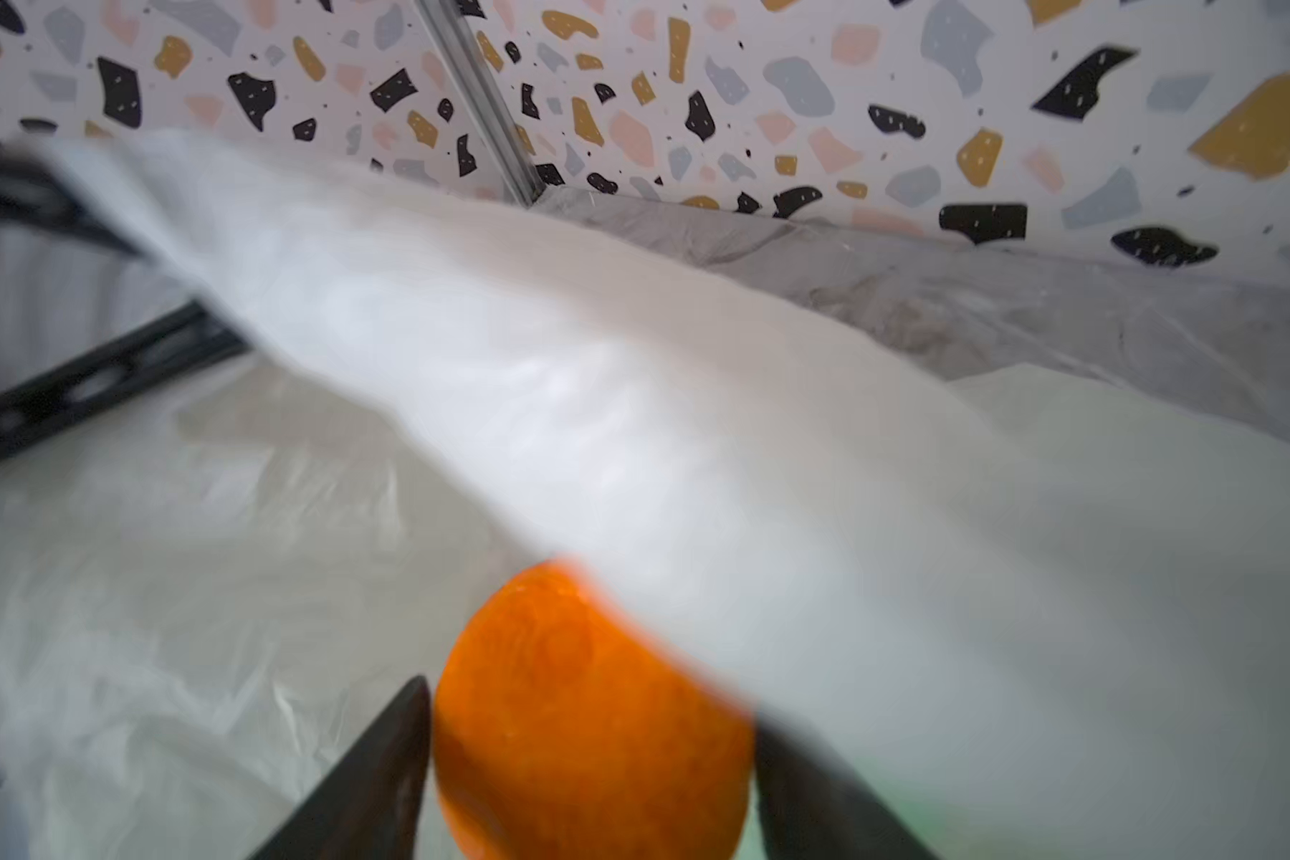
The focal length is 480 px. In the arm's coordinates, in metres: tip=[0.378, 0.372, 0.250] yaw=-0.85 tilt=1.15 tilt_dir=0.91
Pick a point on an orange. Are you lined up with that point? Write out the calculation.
Orange: pixel (583, 760)
Spot straight below the gripper: (594, 701)
Gap right in the picture ≈ 0.008 m (measured in the arm's xy plane; from this camera angle, the point appears left of the landing spot)
Gap up in the picture ≈ -0.011 m
Picture right, in the arm's axes = (cos(yaw), sin(yaw)) = (cos(-0.85), sin(-0.85)) = (0.660, -0.751)
Picture up, in the arm's axes = (-sin(yaw), cos(yaw)) = (0.751, 0.660)
Move = gap right × picture right + gap up × picture up = 0.008 × (0.660, -0.751) + (-0.011) × (0.751, 0.660) = (-0.003, -0.013) m
New position = tip + move = (0.378, 0.372) + (-0.003, -0.013) = (0.375, 0.359) m
Length of the move = √((-0.003)² + (-0.013)²) = 0.013 m
Lined up (within 0.02 m)? 0.013 < 0.02, so yes
